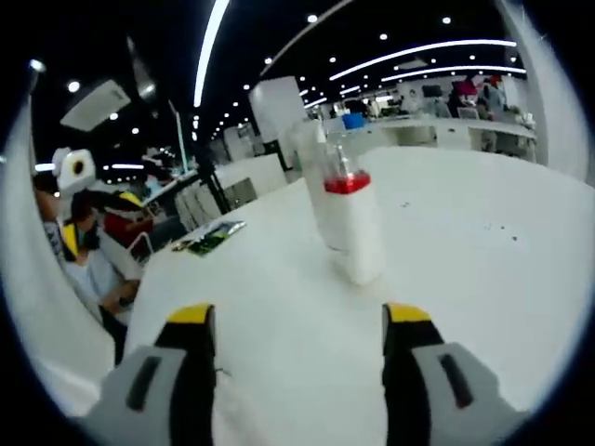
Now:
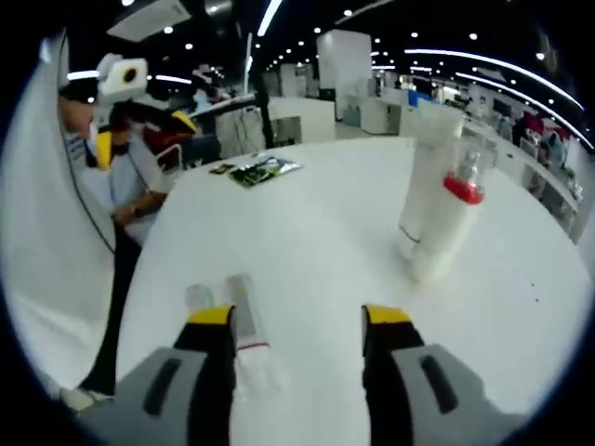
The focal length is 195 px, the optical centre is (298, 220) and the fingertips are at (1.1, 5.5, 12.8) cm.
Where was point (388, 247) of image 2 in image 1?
[326, 266]
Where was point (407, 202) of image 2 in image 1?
[317, 220]
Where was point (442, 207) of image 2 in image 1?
[336, 209]
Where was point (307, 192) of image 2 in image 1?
[255, 244]
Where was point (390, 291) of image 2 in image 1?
[337, 304]
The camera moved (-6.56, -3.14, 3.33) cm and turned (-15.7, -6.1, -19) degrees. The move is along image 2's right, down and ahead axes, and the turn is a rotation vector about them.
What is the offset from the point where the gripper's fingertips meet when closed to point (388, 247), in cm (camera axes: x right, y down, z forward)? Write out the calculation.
Match in image 1: (326, 266)
Lens distortion: too large to triangulate
Depth ~ 23.6 cm
Right of the camera ~ 11.8 cm
Down from the camera ~ 3.6 cm
From the fingertips = (right, down, depth) - fingertips = (11.8, 3.6, 23.6) - (1.1, 5.5, 12.8) = (10.7, -1.9, 10.8) cm
Between the fingers? no
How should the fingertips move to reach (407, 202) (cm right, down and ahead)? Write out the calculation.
Match in image 1: (317, 220)
Lens distortion: too large to triangulate
Depth ~ 20.1 cm
Right of the camera ~ 12.7 cm
Down from the camera ~ -2.2 cm
From the fingertips = (right, down, depth) - fingertips = (12.7, -2.2, 20.1) - (1.1, 5.5, 12.8) = (11.6, -7.7, 7.3) cm
Between the fingers? no
